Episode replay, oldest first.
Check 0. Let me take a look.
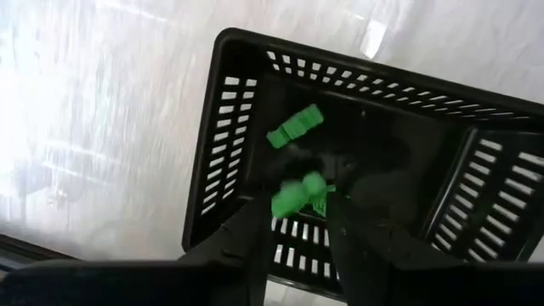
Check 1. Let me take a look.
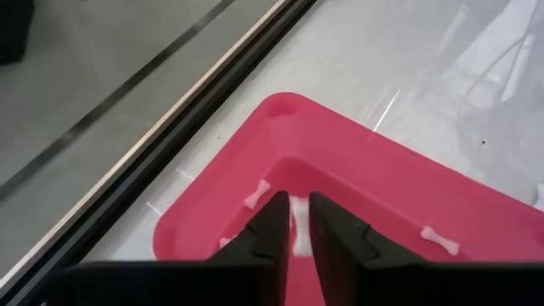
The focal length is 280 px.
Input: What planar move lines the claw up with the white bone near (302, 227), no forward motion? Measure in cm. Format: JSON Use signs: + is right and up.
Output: {"right_cm": 1.0, "up_cm": -6.2}
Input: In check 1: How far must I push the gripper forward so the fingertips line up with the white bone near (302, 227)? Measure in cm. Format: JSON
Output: {"estimate_cm": 7.4}
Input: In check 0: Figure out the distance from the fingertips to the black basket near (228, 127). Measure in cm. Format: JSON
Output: {"estimate_cm": 5.9}
